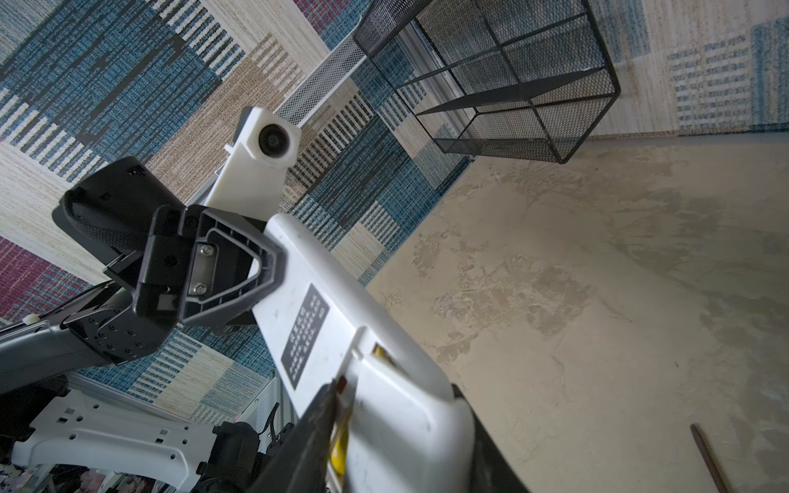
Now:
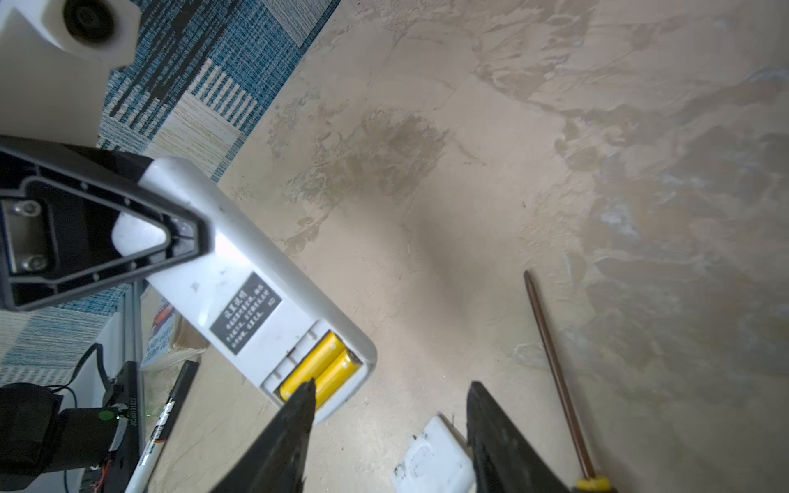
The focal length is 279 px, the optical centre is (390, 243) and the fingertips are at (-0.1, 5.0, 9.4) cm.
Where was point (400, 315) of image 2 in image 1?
[560, 438]
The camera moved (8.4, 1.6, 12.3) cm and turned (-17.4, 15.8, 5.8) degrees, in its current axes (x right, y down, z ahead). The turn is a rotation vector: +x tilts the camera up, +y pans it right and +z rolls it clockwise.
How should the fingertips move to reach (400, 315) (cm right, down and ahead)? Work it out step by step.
Match in image 1: (560, 438)
Lens distortion: small
Corrected for the turn = (560, 438) rotated by (17.4, -15.8, -5.8) degrees = (464, 308)
Parallax in x = 464 − 400 = 64 px
Pixels from centre = 464 − 390 = 74 px
Depth = (focal length × move right − pixels from centre × move ahead) / parallax = (279 × 8.4 − 74 × 12.3) / 64 = (2343.6 − 910.2) / 64 = 1433.4 / 64 = 22.4 cm
Right of the camera ≈ 0.8 cm
Down from the camera ≈ 5.4 cm
Offset = (right, down, depth) − fingertips = (0.8, 5.4, 22.4) − (-0.1, 5.0, 9.4) = (0.9, 0.4, 13.0) cm
Between the fingers? no
